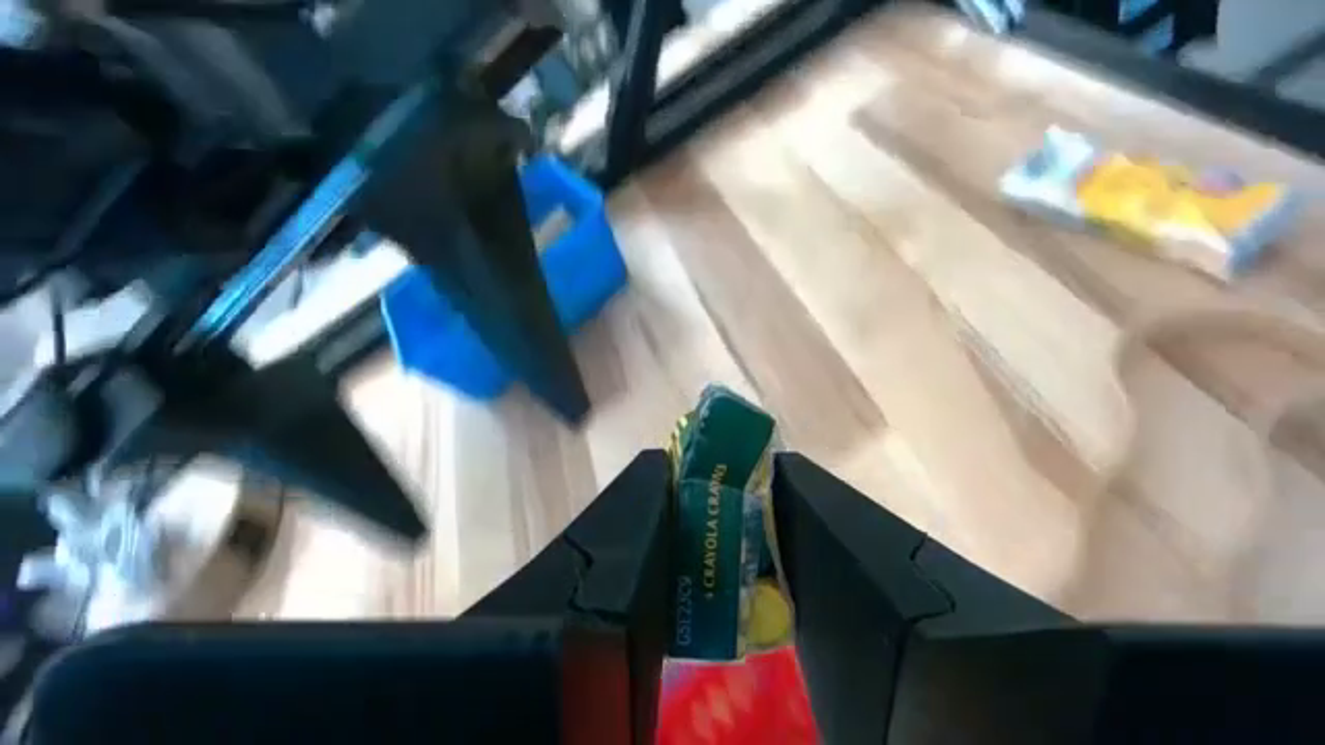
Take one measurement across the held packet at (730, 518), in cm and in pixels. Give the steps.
Actual span ≈ 3.6 cm
Opposite edges: (730, 390), (730, 661)
Apparent span = 661 − 390 = 271 px
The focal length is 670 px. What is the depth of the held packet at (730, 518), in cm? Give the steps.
Depth = focal length × actual span ÷ apparent span = 670 × 3.6 ÷ 271 = 8.9 cm
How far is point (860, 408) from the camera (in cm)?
28.4
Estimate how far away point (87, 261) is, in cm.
14.4
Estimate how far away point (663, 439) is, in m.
0.332
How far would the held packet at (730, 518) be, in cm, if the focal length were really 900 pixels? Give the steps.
Depth = focal length × actual span ÷ apparent span = 900 × 3.6 ÷ 271 = 12.0 cm
